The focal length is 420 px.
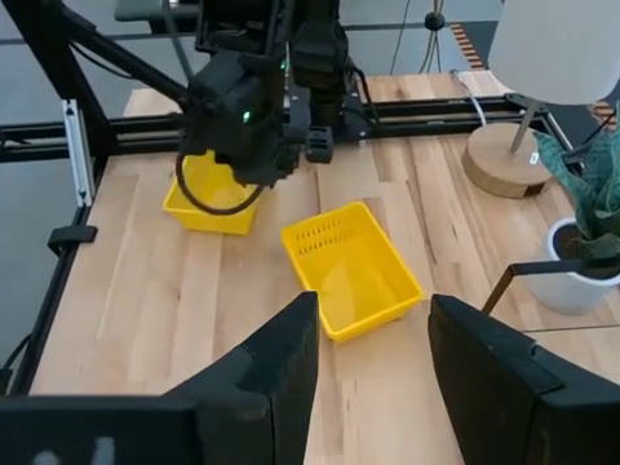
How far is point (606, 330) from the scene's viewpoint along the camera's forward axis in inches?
18.58

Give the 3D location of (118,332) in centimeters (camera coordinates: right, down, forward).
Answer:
(-22.7, 11.9, 51.1)

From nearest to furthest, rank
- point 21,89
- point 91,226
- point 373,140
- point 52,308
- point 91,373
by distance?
point 91,373 < point 52,308 < point 91,226 < point 373,140 < point 21,89

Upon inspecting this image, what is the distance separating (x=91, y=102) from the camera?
2.094ft

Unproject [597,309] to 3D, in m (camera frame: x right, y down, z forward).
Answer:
(0.355, 0.095, 0.488)

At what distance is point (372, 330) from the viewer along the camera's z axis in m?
0.496

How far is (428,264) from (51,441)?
0.544 meters

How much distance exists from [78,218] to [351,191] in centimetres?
39.8

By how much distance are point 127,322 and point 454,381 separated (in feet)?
1.659

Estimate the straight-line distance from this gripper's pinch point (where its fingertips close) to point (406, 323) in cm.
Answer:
41.3

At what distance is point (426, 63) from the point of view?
1454mm

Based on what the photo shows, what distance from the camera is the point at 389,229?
1.929 feet

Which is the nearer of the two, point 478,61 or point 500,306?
point 500,306

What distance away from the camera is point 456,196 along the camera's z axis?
0.620 m

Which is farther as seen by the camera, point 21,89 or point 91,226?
point 21,89

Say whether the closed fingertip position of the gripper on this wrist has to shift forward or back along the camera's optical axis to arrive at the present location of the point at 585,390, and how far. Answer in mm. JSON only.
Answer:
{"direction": "back", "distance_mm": 52}

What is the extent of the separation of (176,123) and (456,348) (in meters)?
0.719

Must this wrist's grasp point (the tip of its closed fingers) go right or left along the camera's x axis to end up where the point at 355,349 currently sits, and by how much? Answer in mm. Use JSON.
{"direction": "right", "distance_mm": 36}

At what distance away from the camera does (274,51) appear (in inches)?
14.96

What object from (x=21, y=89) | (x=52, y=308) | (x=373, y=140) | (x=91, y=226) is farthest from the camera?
(x=21, y=89)

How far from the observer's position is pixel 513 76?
0.493m

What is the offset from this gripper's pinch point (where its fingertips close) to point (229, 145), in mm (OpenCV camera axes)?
(-93, -101, 292)

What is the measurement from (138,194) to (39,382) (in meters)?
0.285

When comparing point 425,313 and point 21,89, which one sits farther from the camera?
point 21,89

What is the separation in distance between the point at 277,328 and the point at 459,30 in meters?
2.860

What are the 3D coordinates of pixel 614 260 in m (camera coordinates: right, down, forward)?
(0.260, 0.024, 0.337)

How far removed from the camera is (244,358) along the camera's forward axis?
0.228ft
